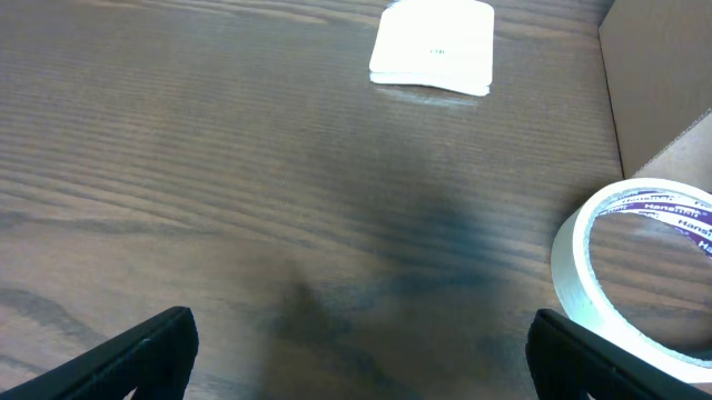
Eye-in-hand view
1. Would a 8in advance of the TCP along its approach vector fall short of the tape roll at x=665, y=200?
No.
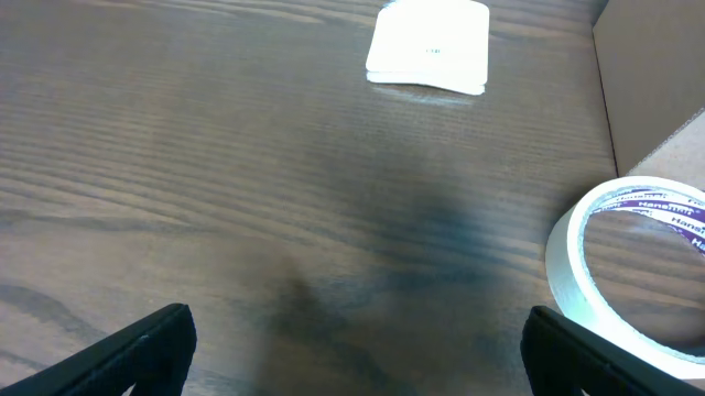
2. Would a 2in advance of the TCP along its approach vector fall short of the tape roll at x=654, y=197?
Yes.
